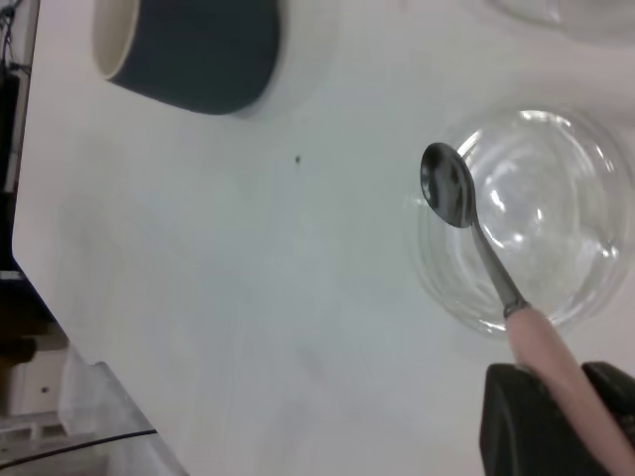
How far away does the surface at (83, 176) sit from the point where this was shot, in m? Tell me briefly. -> Approximately 0.669 meters.
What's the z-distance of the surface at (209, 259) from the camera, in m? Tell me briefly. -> Looks like 0.434 meters.
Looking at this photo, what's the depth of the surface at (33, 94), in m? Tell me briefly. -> That's 0.872 meters.
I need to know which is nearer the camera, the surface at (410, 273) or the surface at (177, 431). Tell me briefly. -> The surface at (410, 273) is nearer.
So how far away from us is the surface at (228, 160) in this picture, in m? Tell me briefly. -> The camera is 0.419 meters from the surface at (228, 160).
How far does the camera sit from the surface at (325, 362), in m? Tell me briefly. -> The camera is 0.327 meters from the surface at (325, 362).
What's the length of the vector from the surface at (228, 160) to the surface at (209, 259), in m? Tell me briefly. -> 0.073 meters
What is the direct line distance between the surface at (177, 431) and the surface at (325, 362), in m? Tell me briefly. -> I'd say 0.189 meters.
